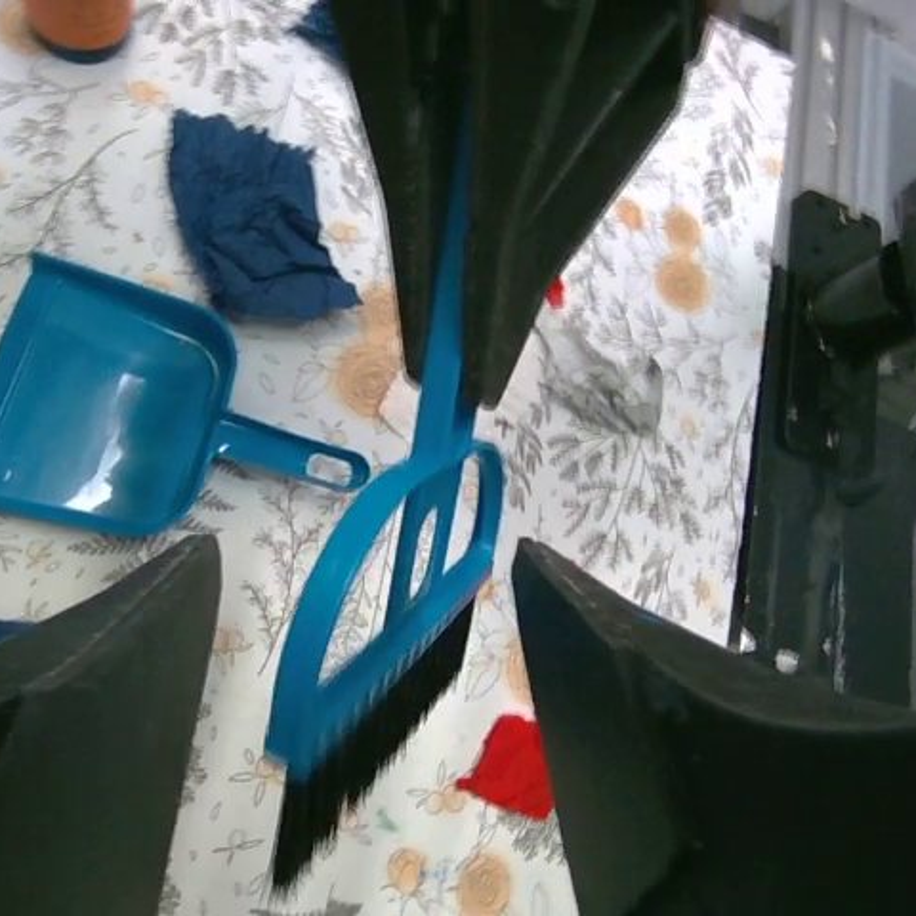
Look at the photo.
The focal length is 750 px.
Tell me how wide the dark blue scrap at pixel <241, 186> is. around 7.6 cm
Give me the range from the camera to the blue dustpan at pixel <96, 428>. around 35.2 cm
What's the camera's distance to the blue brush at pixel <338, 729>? around 14.1 cm
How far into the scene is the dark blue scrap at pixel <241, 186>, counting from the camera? around 39.9 cm
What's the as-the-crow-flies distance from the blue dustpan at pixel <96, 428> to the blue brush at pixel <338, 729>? around 25.4 cm
